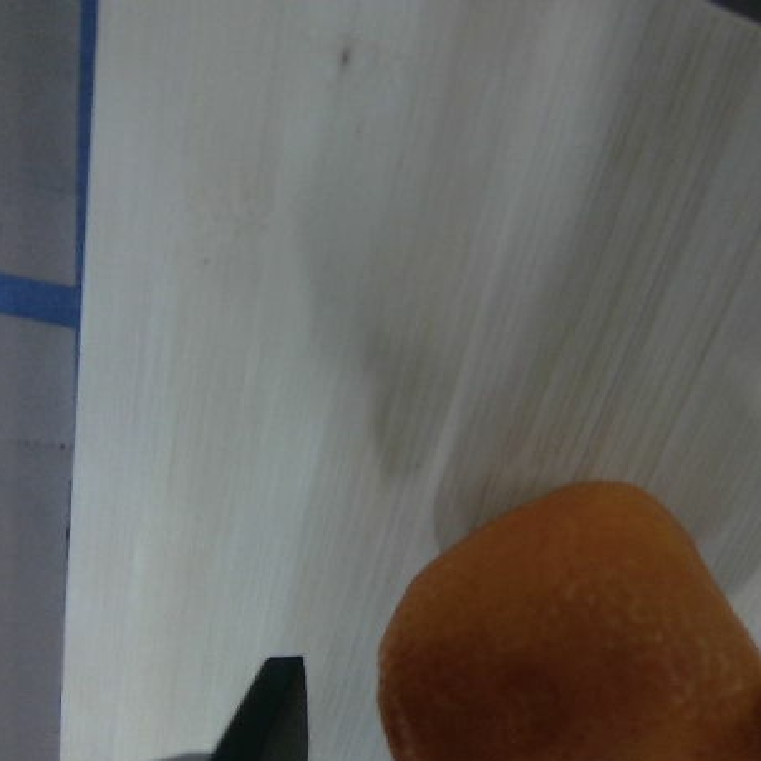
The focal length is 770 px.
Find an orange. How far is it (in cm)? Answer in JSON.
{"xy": [577, 647], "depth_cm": 13.4}
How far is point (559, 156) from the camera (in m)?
0.145
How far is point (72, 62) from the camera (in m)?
0.146
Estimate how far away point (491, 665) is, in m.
0.137
